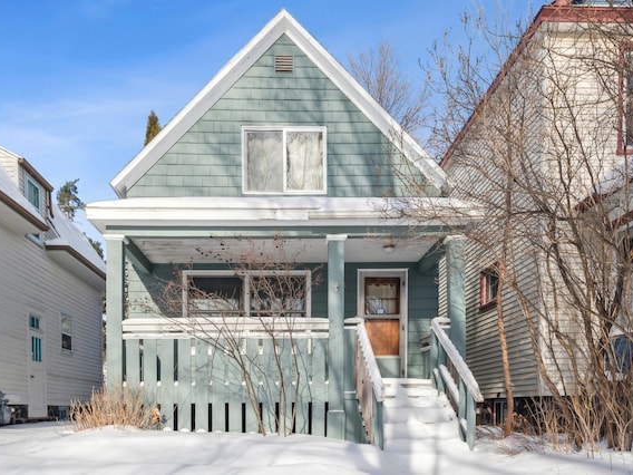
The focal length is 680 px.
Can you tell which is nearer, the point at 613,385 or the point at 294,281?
the point at 613,385

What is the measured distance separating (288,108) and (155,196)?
2.71 meters

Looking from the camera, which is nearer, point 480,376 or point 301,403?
point 301,403

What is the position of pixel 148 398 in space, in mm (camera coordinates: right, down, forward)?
(-2229, 2140, 9002)

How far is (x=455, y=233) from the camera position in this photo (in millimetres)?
9606

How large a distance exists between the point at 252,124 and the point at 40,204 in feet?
22.5

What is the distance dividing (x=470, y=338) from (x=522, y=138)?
27.0 ft

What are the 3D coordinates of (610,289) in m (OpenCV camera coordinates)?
(3.39, 0.60, 7.87)

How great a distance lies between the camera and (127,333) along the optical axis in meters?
9.23

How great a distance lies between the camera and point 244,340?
926 centimetres

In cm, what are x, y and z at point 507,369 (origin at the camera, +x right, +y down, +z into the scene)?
(248, 172, 885)

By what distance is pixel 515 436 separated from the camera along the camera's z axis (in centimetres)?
809

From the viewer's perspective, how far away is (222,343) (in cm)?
927

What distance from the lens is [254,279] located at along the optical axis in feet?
39.4

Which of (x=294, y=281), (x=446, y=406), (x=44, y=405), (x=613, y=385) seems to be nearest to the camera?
(x=613, y=385)

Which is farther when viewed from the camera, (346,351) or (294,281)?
(294,281)

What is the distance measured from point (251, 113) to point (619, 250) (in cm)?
656

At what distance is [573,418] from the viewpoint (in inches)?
283

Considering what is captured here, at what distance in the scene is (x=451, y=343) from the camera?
9.21 meters

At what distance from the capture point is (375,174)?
11549mm

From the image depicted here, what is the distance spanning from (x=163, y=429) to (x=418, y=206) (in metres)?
4.52

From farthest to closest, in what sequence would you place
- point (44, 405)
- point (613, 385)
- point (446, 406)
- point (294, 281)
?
point (44, 405), point (294, 281), point (446, 406), point (613, 385)

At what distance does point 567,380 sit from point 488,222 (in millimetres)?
3706
